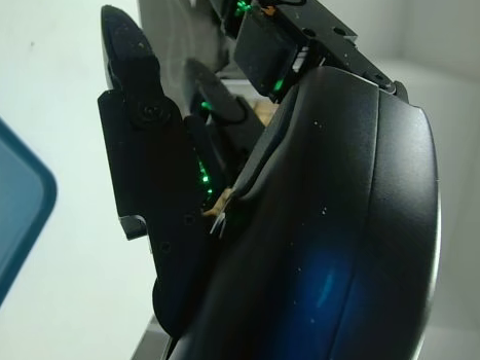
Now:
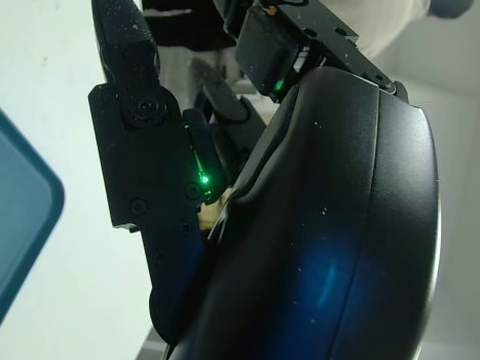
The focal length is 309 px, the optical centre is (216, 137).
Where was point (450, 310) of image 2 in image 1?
[450, 293]
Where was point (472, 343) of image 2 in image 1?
[471, 325]
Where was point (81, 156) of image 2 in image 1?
[75, 147]
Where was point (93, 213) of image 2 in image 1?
[88, 205]
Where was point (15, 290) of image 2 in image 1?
[7, 287]
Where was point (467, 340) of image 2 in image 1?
[466, 323]
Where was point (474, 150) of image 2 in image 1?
[479, 135]
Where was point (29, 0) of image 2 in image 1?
out of view
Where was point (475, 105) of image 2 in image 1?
out of view
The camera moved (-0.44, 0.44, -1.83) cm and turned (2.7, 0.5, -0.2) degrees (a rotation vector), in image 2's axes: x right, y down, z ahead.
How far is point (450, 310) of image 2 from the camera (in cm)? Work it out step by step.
Match in image 1: (450, 293)
Lens distortion: small
With the camera's turn undone = (450, 293) rotated by (-2.7, -0.5, 0.2) degrees = (451, 311)
Disparity in x = 451 − 450 = 1 px, too small to triangulate
Depth ≈ 349.5 cm
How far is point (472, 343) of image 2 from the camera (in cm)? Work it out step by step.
Match in image 1: (471, 325)
Lens distortion: too large to triangulate
Depth ≈ 323.2 cm
